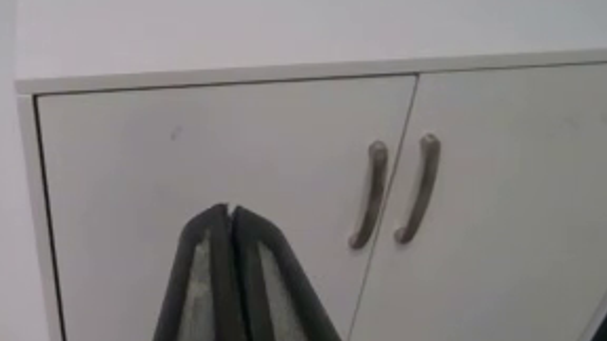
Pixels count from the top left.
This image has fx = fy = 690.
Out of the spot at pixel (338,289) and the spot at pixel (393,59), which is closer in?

spot at pixel (393,59)

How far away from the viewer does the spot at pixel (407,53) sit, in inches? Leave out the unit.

20.0

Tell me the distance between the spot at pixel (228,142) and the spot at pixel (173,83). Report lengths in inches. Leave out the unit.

2.5

